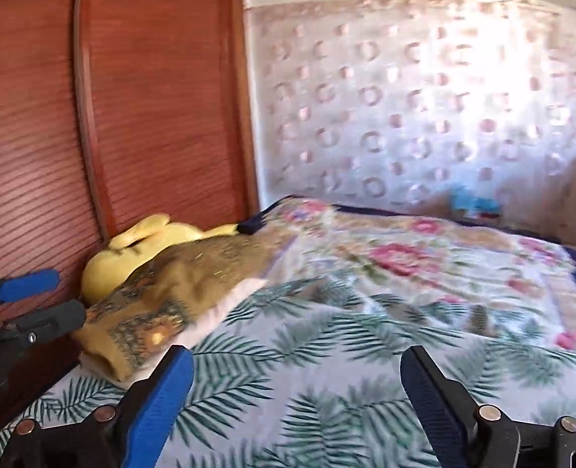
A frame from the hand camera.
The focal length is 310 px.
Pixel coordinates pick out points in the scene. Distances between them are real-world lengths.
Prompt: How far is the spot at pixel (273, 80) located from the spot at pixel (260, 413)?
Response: 212.4 cm.

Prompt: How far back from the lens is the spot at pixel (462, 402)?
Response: 7.6 cm.

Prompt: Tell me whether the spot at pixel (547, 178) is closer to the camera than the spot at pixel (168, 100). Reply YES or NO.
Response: NO.

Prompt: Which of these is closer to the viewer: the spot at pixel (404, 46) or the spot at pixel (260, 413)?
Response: The spot at pixel (260, 413).

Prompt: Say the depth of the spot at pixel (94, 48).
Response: 63.1 cm.

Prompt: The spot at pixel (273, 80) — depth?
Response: 201.6 cm.

